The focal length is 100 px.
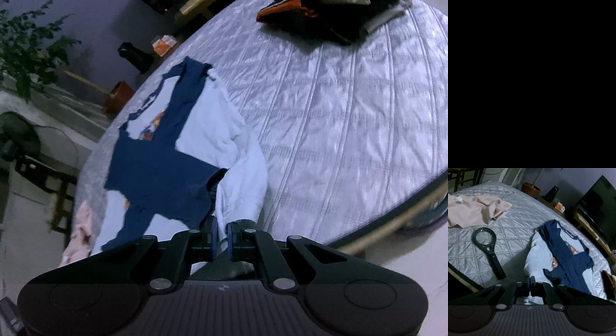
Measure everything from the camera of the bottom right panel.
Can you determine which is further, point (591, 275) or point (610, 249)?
point (610, 249)

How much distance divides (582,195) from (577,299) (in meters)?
1.53

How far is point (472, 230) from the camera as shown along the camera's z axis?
0.26 metres

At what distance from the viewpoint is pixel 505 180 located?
0.94 meters

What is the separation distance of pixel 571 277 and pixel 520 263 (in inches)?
7.50

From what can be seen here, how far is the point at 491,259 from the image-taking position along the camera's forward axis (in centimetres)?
22.9

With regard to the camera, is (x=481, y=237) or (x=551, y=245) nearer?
(x=481, y=237)

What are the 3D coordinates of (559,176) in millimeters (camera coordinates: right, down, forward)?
(400, -1083, 1036)

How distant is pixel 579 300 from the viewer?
0.206ft

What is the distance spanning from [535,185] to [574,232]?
108.3 cm

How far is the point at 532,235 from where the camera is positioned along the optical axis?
1.221 feet

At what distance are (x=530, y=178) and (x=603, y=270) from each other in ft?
4.83

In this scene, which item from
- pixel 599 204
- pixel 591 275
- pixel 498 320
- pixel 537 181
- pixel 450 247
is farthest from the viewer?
pixel 537 181

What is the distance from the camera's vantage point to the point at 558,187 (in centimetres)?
115.1

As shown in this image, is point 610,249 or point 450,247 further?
point 610,249

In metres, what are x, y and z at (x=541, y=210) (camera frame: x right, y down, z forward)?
(0.058, -0.257, 0.557)

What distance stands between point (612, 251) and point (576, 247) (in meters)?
1.32

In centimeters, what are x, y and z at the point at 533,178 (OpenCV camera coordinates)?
(2.7, -110.9, 114.6)

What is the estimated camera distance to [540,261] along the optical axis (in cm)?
29.4

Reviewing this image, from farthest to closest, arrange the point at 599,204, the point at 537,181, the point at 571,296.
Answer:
the point at 537,181 → the point at 599,204 → the point at 571,296

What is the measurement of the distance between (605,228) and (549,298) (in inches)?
58.79

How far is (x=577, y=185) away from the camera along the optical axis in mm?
1033

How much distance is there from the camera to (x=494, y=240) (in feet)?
0.89
